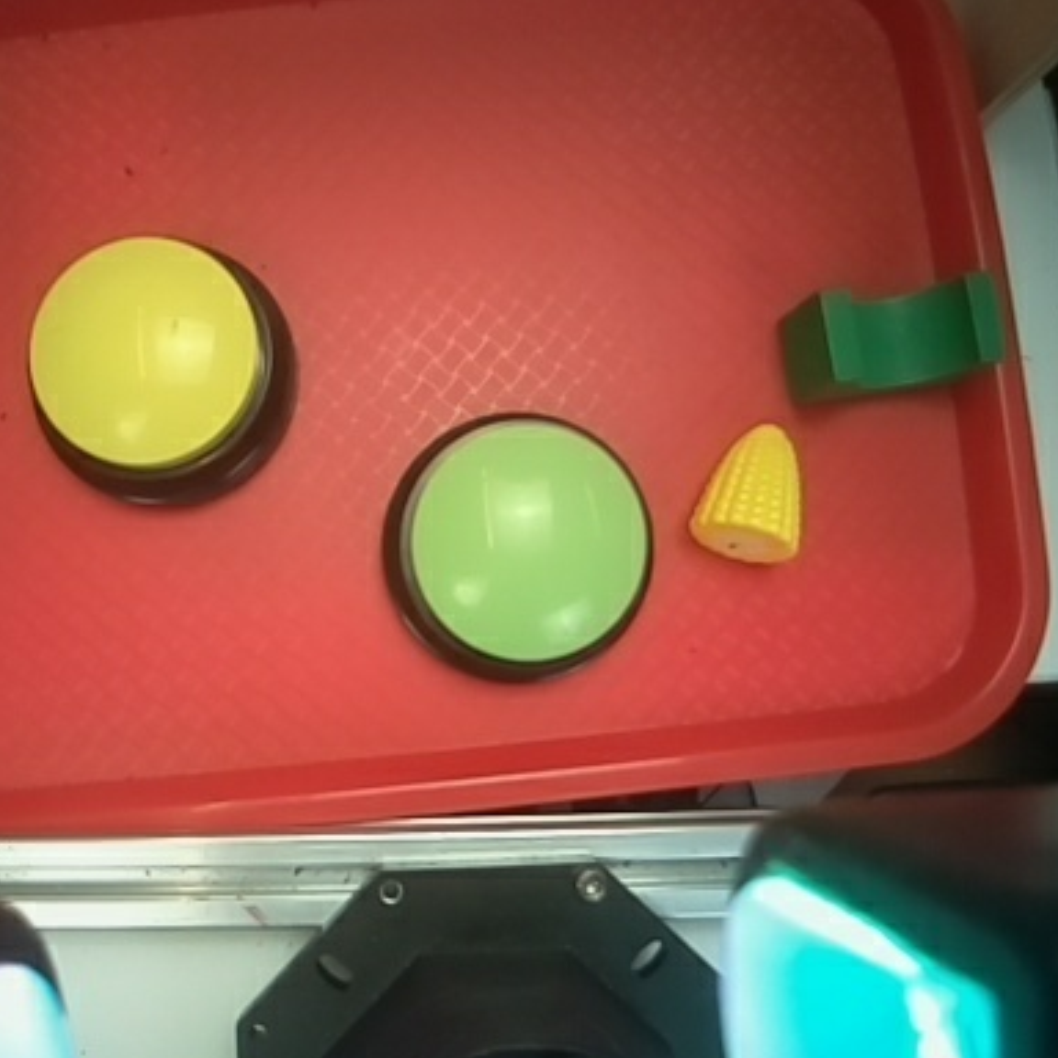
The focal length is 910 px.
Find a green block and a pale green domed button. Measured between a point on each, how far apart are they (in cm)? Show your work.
Green block: pixel (894, 334), depth ≈ 29.6 cm
Pale green domed button: pixel (524, 538), depth ≈ 27.3 cm
Offset in the image plane ≈ 14.6 cm
Depth offset = 29.6 - 27.3 = 2.3 cm
Total distance = √(offset in the image plane² + depth offset²) = √(14.6² + 2.3²) = 14.8 cm
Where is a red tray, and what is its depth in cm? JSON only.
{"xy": [403, 67], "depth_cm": 31.0}
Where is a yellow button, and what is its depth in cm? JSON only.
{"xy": [144, 359], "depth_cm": 26.9}
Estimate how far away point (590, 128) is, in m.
0.310
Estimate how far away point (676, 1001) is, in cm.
25.6
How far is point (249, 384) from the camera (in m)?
0.275
